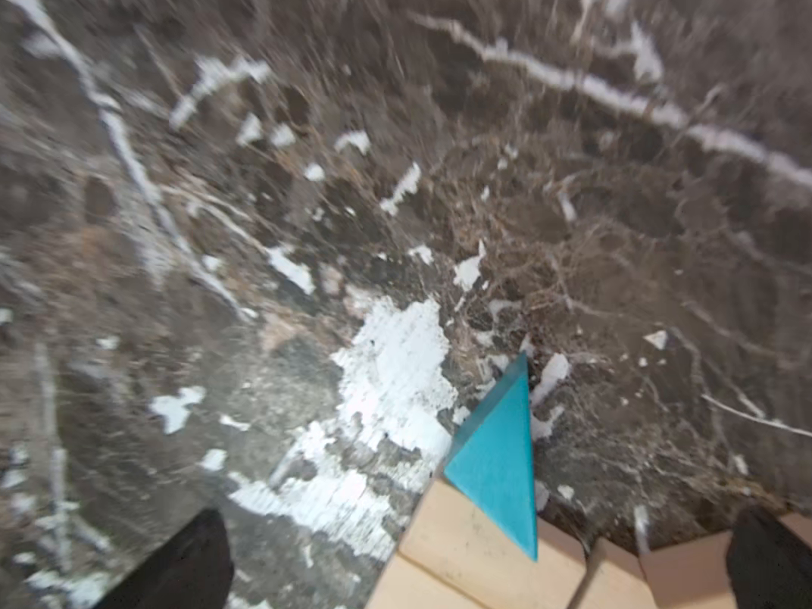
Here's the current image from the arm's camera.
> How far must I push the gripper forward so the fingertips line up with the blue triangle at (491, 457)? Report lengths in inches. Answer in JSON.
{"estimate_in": 2.2}
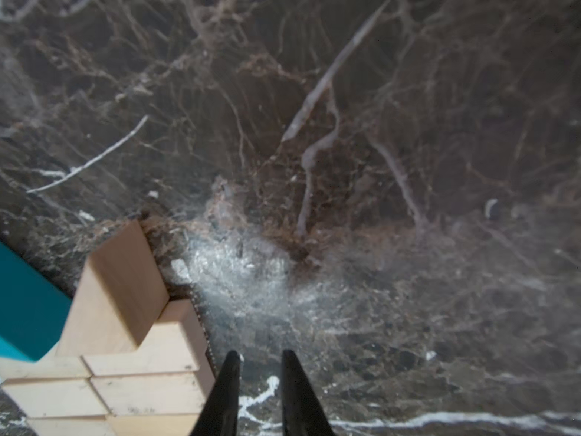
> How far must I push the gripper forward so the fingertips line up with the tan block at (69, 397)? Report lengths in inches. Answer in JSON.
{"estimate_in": 0.9}
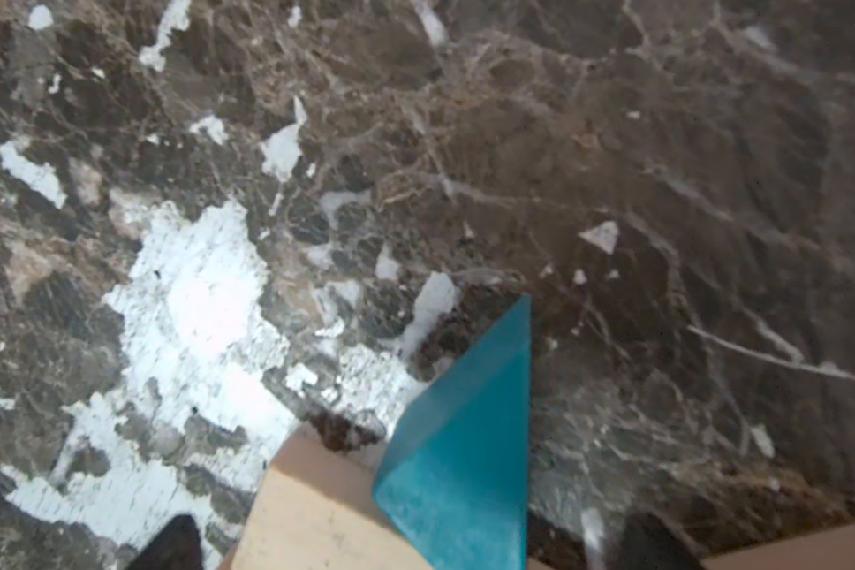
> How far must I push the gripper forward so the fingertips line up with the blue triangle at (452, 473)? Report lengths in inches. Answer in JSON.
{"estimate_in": 0.5}
